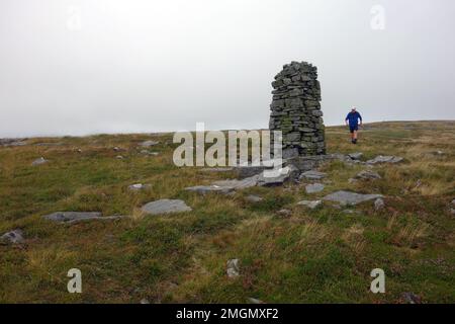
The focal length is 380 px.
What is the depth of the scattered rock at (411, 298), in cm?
761.3
